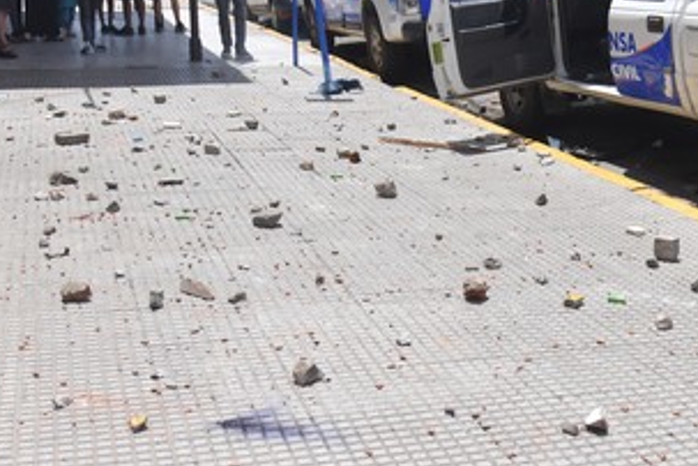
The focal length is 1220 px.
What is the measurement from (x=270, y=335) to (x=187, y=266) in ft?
4.02

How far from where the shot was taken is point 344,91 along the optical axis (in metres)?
12.8

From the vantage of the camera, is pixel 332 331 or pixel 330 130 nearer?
pixel 332 331

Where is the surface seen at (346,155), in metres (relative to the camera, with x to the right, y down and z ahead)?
(-0.01, -0.58, 9.26)

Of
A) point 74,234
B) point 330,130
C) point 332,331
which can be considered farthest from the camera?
point 330,130

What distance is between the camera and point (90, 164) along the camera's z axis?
9.12 meters

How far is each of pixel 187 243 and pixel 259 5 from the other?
1645 cm

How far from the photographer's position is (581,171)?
8.77 meters

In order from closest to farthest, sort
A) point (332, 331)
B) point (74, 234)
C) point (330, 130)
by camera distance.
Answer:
point (332, 331) → point (74, 234) → point (330, 130)

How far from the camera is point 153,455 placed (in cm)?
424

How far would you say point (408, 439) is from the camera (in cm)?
430

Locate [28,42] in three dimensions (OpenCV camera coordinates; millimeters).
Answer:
(-4486, -2697, 18031)

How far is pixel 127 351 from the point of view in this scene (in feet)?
17.3

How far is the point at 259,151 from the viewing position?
9630mm

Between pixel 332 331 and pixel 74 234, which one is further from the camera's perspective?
pixel 74 234

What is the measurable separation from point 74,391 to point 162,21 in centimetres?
1667

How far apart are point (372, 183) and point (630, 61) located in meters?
2.04

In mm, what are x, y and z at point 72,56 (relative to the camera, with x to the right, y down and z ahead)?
(-3469, -2242, 16091)

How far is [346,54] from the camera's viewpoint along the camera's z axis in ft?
58.1

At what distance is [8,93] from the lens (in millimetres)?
12703

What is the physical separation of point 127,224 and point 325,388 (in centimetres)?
294

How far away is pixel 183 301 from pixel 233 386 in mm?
1168
